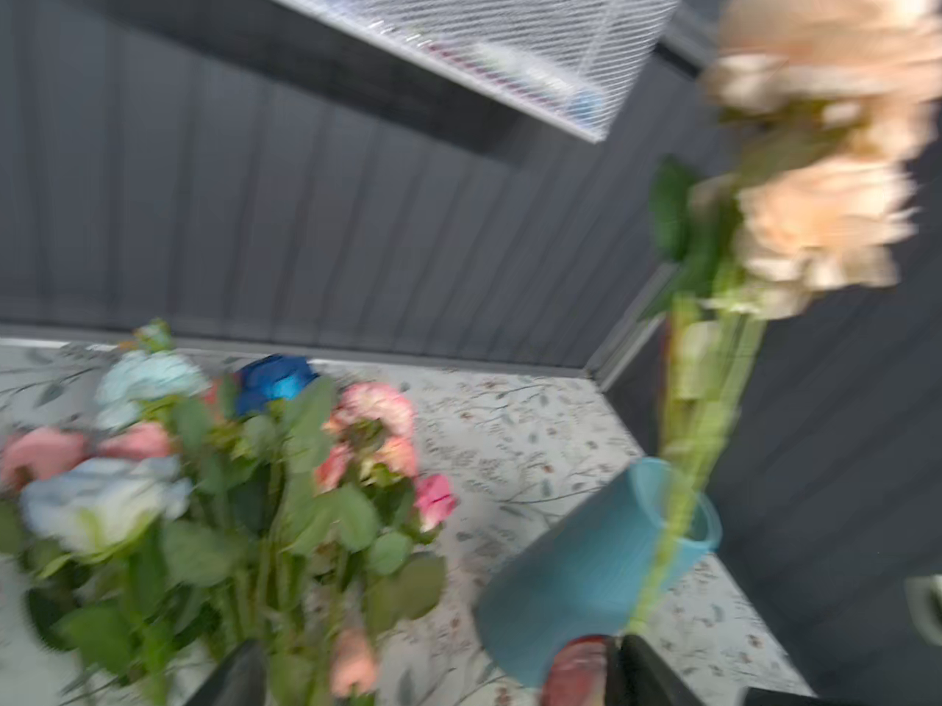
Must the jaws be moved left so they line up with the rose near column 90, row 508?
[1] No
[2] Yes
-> [2] Yes
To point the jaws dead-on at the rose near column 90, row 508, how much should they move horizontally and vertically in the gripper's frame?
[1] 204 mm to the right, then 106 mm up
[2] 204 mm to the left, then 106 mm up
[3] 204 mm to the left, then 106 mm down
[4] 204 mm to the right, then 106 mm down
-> [3] 204 mm to the left, then 106 mm down
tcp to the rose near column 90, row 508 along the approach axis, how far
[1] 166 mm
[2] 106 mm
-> [1] 166 mm
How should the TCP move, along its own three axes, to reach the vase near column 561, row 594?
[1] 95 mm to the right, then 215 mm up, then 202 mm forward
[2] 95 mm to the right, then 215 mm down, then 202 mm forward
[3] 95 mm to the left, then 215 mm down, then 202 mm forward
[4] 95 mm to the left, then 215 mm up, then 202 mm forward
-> [2] 95 mm to the right, then 215 mm down, then 202 mm forward
